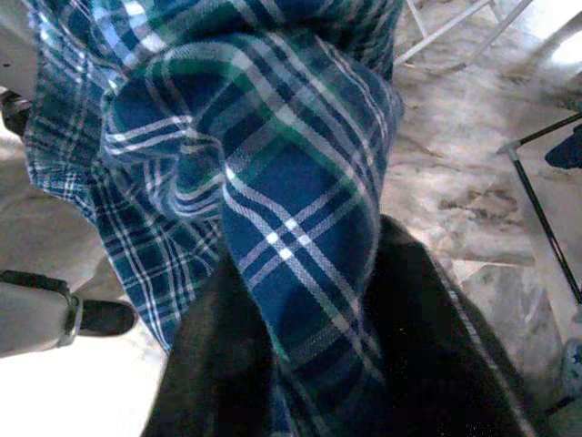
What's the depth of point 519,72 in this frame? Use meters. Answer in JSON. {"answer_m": 1.225}
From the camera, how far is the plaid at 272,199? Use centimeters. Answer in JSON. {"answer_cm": 6.0}
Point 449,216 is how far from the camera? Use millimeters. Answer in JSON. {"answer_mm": 982}
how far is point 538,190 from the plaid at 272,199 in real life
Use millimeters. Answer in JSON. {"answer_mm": 1290}
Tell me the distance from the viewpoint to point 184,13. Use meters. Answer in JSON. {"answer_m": 0.068}
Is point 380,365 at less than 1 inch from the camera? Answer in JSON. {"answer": false}
